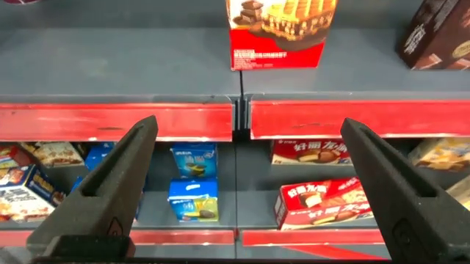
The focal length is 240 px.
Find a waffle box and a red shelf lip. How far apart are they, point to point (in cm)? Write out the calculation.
Waffle box: at (280, 28), depth ≈ 22.6 cm
Red shelf lip: at (192, 121), depth ≈ 24.4 cm
Difference in the image plane ≈ 12.3 cm
Depth difference = 24.4 - 22.6 = 1.8 cm
Straight-line distance = √(difference in the image plane² + depth difference²) = √(12.3² + 1.8²) = 12.4 cm
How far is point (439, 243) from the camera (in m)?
0.064
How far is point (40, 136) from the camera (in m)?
0.254
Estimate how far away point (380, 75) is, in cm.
25.5
